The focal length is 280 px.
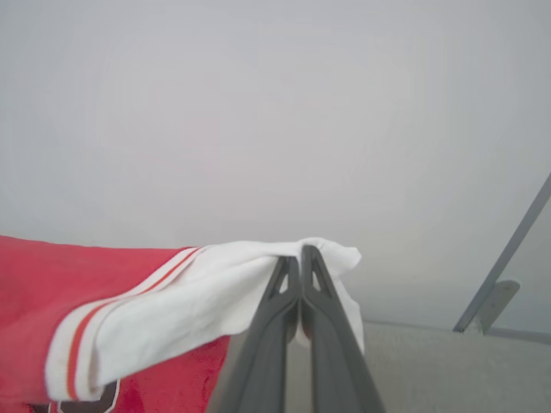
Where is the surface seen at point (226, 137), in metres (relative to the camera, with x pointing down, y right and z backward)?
(-0.082, -0.058, -0.341)

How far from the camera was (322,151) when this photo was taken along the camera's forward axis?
0.336 meters

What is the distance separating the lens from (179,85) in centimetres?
31.4

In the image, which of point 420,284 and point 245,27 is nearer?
point 245,27

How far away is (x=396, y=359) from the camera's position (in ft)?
0.977

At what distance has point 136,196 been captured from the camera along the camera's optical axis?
40.7 centimetres

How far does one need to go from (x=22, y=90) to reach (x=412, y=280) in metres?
0.581

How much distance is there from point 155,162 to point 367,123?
0.266 meters

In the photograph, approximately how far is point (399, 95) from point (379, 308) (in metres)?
0.352

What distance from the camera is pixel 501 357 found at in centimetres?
29.1

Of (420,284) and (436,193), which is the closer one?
(436,193)

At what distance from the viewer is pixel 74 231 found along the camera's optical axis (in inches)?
18.18

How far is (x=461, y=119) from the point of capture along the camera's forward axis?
0.295 metres

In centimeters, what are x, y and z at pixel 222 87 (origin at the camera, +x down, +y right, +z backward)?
(-12.9, -5.7, -30.9)

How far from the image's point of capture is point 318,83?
29.5 centimetres

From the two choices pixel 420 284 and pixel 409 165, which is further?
pixel 420 284

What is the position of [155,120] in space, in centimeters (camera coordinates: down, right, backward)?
(-10.2, -14.1, -34.0)

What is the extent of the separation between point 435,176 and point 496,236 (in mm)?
143

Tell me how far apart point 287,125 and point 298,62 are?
0.221 ft

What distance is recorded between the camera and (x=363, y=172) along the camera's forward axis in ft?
1.131

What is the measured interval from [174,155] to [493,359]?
1.437 ft
